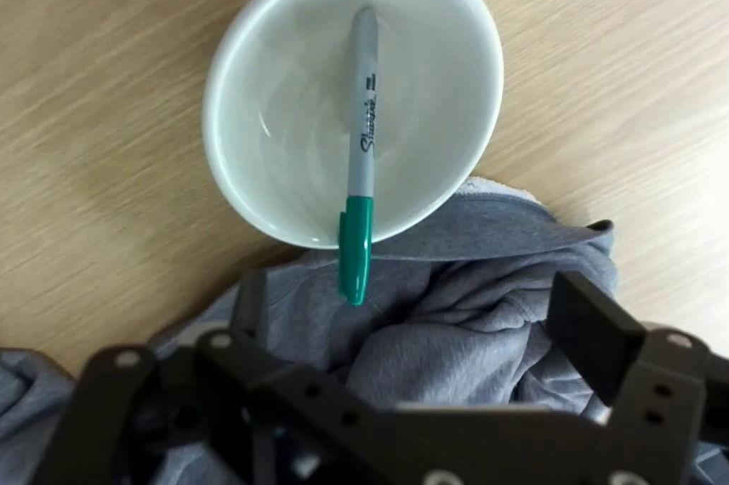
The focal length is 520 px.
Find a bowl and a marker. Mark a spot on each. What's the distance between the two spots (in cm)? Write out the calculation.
Bowl: at (283, 114), depth ≈ 26.6 cm
Marker: at (361, 143), depth ≈ 23.7 cm
Difference across the image ≈ 4.1 cm
Depth difference = 26.6 - 23.7 = 2.9 cm
Distance = √(difference across the image² + depth difference²) = √(4.1² + 2.9²) = 5.0 cm
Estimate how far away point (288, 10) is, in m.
0.234
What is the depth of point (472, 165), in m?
0.245
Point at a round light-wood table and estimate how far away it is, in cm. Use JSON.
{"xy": [28, 151], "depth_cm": 24.9}
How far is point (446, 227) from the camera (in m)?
0.305
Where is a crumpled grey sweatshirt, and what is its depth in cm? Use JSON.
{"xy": [446, 329], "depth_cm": 31.7}
